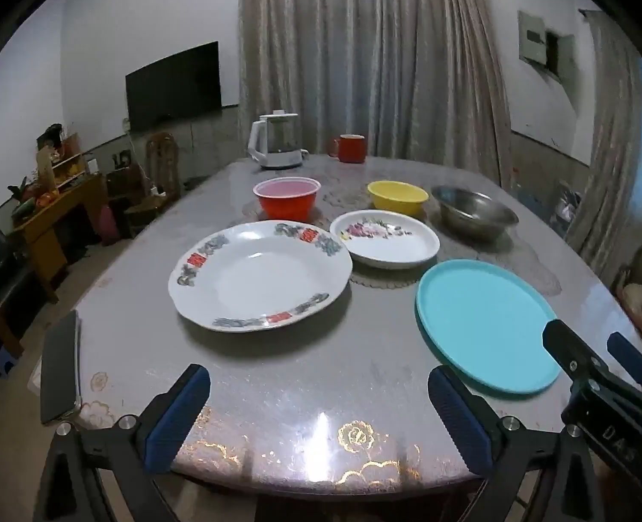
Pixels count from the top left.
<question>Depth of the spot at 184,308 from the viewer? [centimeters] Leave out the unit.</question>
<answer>23.5</answer>
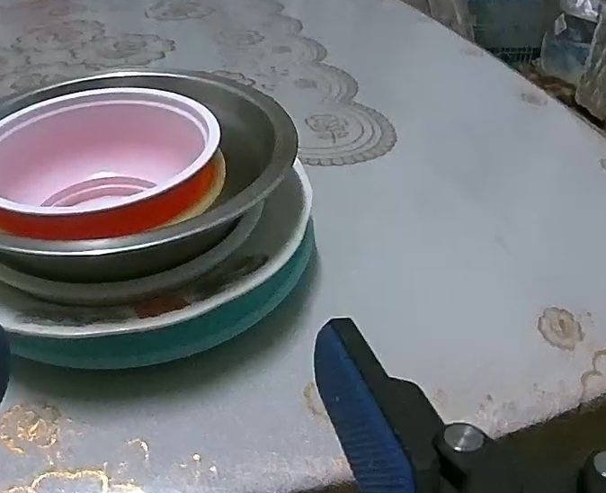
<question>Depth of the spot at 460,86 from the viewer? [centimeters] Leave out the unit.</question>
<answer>49.2</answer>
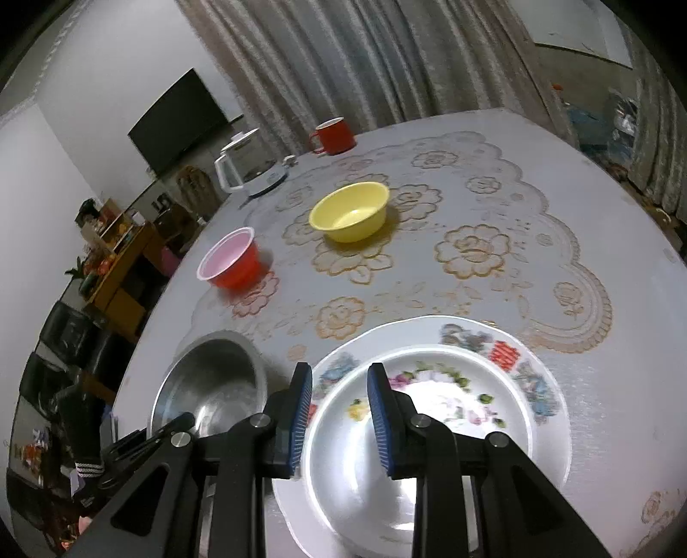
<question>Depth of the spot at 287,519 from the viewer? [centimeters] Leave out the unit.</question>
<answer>13.0</answer>
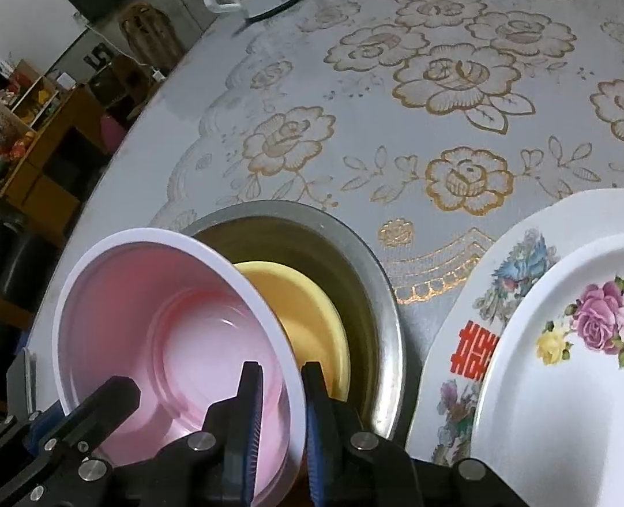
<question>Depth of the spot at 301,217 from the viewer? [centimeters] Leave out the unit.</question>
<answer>16.3</answer>
